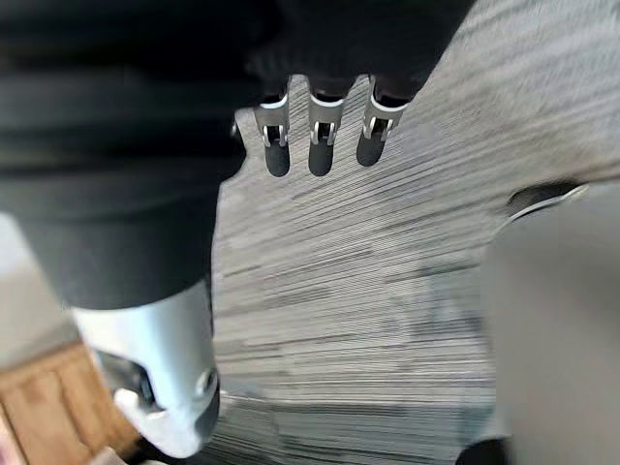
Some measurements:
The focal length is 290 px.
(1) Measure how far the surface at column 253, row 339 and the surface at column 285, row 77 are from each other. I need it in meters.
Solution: 0.935
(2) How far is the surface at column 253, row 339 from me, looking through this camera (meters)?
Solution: 0.920
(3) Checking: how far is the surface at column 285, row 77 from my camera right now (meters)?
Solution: 0.060
